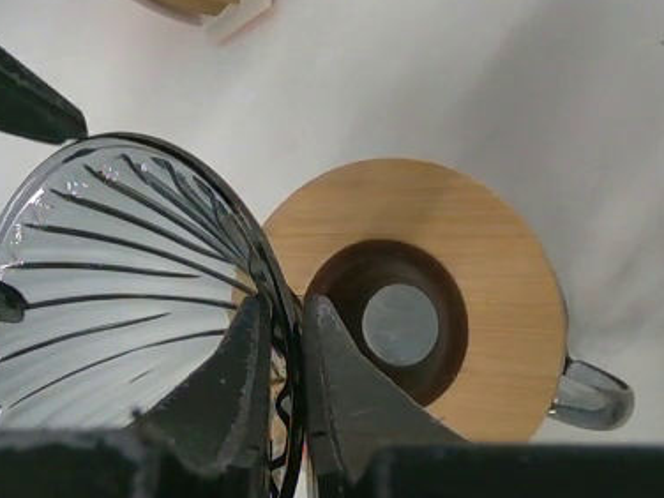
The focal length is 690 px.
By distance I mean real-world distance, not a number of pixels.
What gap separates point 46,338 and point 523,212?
22.2cm

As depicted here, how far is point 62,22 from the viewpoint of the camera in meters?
0.458

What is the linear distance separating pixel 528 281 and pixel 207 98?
0.248m

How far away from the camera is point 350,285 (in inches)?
10.10

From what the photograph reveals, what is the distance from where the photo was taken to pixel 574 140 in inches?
12.62

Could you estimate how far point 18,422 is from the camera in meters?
0.186

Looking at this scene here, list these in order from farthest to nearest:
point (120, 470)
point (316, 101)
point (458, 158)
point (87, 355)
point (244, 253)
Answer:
point (316, 101)
point (458, 158)
point (87, 355)
point (244, 253)
point (120, 470)

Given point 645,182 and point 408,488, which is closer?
point 408,488

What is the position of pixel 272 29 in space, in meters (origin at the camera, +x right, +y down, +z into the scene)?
(-0.034, -0.126, 0.390)

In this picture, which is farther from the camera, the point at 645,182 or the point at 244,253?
the point at 645,182

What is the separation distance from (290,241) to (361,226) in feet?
0.091

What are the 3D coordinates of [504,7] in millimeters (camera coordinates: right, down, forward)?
(84, -118, 338)

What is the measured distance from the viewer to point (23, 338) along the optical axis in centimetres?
18.8

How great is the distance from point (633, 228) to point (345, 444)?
0.270m

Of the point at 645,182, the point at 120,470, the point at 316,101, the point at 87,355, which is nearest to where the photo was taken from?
the point at 120,470

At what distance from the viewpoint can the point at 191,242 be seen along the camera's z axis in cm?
18.1

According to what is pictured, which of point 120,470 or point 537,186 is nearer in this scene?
point 120,470

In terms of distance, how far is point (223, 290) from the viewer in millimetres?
197

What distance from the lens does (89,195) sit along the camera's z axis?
0.572 ft

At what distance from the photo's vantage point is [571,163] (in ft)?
1.052

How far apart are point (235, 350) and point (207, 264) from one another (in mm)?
84

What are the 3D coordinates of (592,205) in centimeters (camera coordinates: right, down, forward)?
(11.7, -2.0, 31.6)
